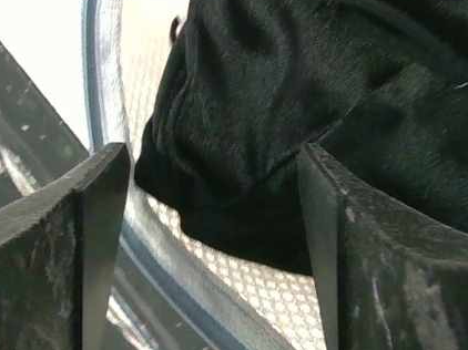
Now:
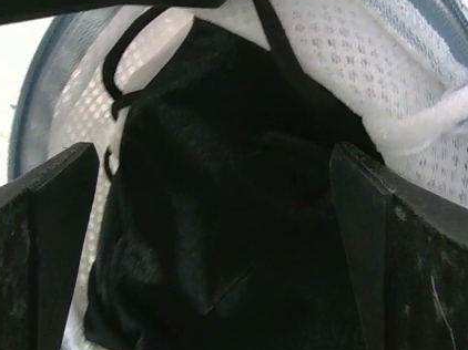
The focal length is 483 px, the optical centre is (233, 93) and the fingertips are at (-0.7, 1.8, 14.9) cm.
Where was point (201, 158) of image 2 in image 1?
[272, 20]
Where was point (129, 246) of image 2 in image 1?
[190, 94]
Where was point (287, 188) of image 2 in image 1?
[362, 58]
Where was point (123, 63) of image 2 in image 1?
out of view
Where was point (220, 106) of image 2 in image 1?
out of view
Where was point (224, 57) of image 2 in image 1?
out of view
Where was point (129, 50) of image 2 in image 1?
out of view
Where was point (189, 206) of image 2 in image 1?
[256, 66]
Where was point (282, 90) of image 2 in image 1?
out of view
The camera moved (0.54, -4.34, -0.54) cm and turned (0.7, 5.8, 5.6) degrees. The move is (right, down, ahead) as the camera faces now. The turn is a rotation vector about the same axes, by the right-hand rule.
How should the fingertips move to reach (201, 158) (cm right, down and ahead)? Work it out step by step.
Same point in image 1: (272, 20)
Lens distortion: small
Without the rotation = (272, 20) rotated by (-0.7, -5.8, -5.6) degrees = (216, 25)
Disparity in y = 25 - 158 = -133 px
Pixels from centre = 25 - 93 = -68 px
Depth = (focal length * move down - pixels from centre * move ahead) / disparity = (483 * (-4.34) - (-68) * (-0.54)) / (-133) = (-2096.22 - 36.72) / (-133) = -2132.94 / (-133) = 16.0 cm
Right of the camera = (x - centre x) * depth / focal length = (201 - 233) * 16.0 / 483 = -1.1 cm
Down from the camera = (y - centre y) * depth / focal length = (158 - 93) * 16.0 / 483 = 2.2 cm
From the fingertips = (right, down, depth) - fingertips = (-1.1, 2.2, 16.0) - (-0.7, 1.8, 14.9) = (-0.4, 0.4, 1.1) cm
Would closing now pinch that exact spot? maybe
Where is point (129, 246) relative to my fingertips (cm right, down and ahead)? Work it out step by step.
Same point in image 1: (190, 94)
Lens distortion: small
Without the rotation = (190, 94) rotated by (-0.7, -5.8, -5.6) degrees = (141, 107)
Disparity in y = 107 - 246 = -139 px
Pixels from centre = 107 - 93 = 14 px
Depth = (focal length * move down - pixels from centre * move ahead) / disparity = (483 * (-4.34) - 14 * (-0.54)) / (-139) = (-2096.22 - (-7.56)) / (-139) = -2088.66 / (-139) = 15.0 cm
Right of the camera = (x - centre x) * depth / focal length = (129 - 233) * 15.0 / 483 = -3.2 cm
Down from the camera = (y - centre y) * depth / focal length = (246 - 93) * 15.0 / 483 = 4.8 cm
From the fingertips = (right, down, depth) - fingertips = (-3.2, 4.8, 15.0) - (-0.7, 1.8, 14.9) = (-2.5, 3.0, 0.1) cm
Would closing now pinch that exact spot? no
